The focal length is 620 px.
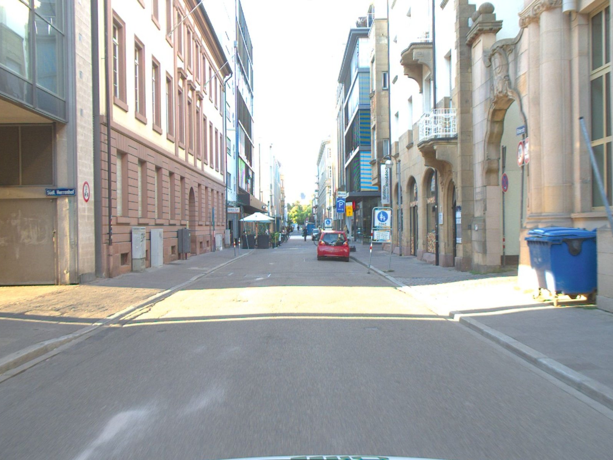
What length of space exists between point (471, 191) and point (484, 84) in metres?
3.25

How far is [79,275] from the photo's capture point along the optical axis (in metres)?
16.9

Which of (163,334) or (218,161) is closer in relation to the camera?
(163,334)

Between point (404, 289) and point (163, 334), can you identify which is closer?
point (163, 334)

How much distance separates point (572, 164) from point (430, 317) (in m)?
4.47

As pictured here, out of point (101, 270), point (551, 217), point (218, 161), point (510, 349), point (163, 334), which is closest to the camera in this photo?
point (510, 349)

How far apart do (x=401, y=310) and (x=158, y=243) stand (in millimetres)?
14801

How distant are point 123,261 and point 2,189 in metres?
5.34

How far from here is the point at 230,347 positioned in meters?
8.39

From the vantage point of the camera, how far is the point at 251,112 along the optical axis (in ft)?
260

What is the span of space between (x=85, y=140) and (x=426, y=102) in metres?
14.2

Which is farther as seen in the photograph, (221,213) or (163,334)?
(221,213)

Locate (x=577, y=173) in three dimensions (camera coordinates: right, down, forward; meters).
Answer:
(5.57, -1.10, 12.72)

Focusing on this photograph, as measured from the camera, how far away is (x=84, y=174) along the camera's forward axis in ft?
57.0

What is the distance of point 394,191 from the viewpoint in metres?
34.6

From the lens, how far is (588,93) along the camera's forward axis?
1240 cm

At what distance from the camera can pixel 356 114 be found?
5363 cm

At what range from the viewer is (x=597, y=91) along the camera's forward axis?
12.4 m

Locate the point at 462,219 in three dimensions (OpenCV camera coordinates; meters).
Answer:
(5.08, -0.32, 20.12)

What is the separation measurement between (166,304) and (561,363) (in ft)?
29.7

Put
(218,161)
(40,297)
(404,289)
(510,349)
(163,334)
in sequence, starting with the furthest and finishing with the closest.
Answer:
(218,161), (404,289), (40,297), (163,334), (510,349)

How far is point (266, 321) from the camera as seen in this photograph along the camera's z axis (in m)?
10.7

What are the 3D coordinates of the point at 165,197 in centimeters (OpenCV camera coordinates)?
(-628, -137, 2760)
